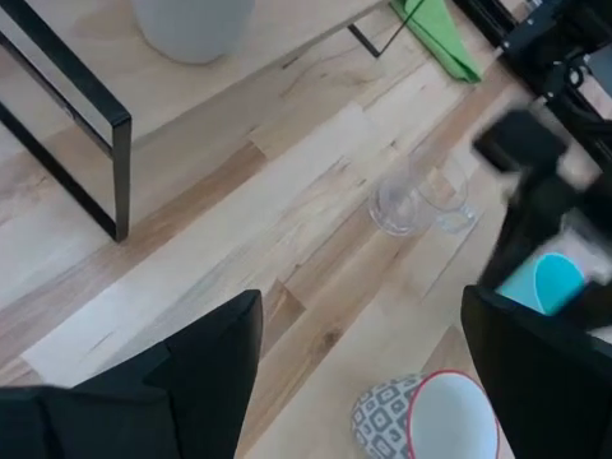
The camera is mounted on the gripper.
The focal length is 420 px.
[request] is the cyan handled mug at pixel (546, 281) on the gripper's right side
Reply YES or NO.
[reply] YES.
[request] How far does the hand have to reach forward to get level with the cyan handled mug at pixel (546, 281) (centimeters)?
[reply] Estimated 31.8 cm.
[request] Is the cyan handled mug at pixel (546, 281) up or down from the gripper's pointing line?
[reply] You'd move down.
